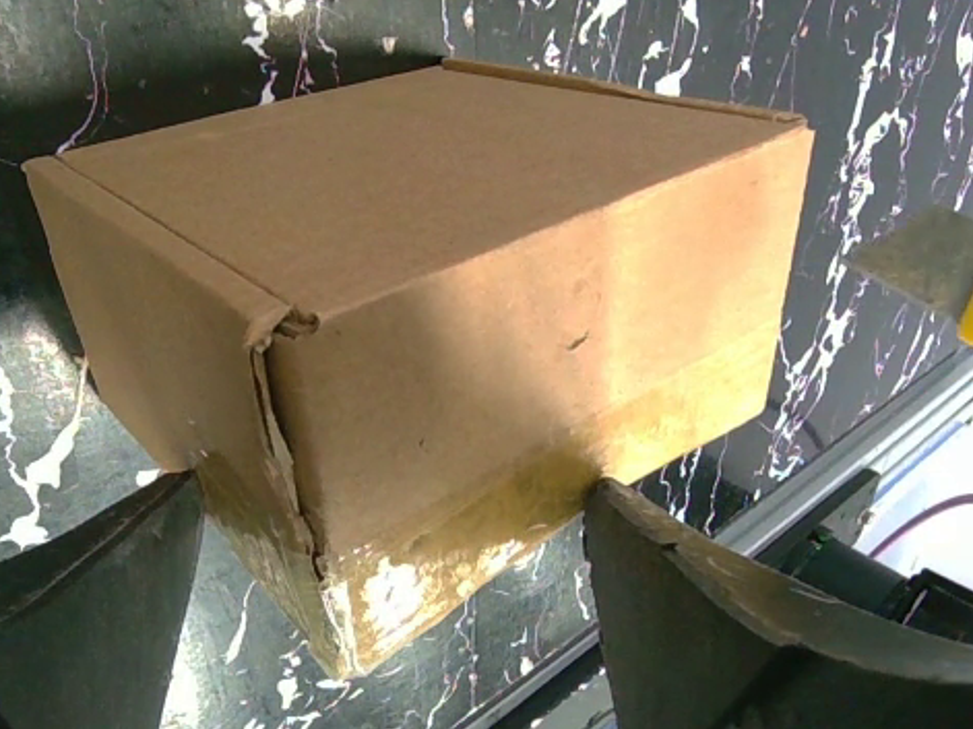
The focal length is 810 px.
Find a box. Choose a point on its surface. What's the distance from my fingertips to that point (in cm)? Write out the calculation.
Where the fingertips would meet: pixel (387, 490), depth: about 14.9 cm
Box: pixel (416, 304), depth: about 10.0 cm
Ahead = object depth - fingertip depth = 10.0 - 14.9 = -4.9 cm
Right of the fingertips: about 0.4 cm
Down from the fingertips: about -2.9 cm
Distance = sqrt(ahead^2 + right^2 + down^2) = sqrt((-4.9)^2 + 0.4^2 + (-2.9)^2) = 5.7 cm
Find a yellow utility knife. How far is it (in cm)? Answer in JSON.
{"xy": [969, 273], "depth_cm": 12.9}
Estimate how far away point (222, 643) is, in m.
0.25
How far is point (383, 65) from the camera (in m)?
0.20
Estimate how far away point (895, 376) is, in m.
0.54
